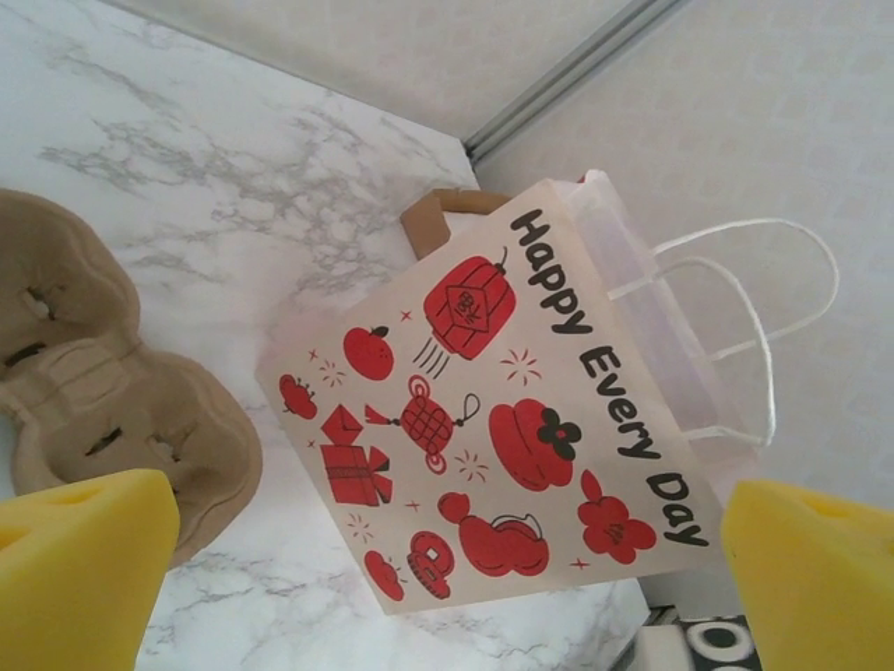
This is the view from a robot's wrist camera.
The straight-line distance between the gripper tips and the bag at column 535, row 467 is twenty-two centimetres.
